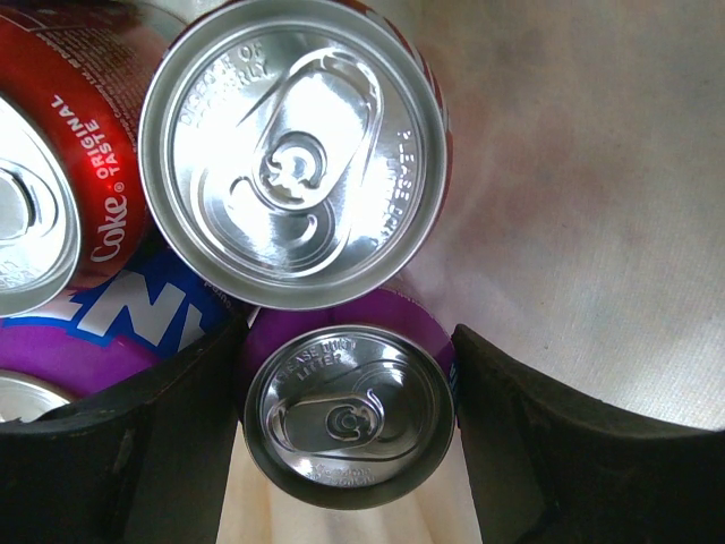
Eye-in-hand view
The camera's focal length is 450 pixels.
Point to a purple drink can. -> (351, 421)
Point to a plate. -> The camera can't see the plate from here.
What's the range from the camera to the point at (296, 404)? -> 0.108 meters.
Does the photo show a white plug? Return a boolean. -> False
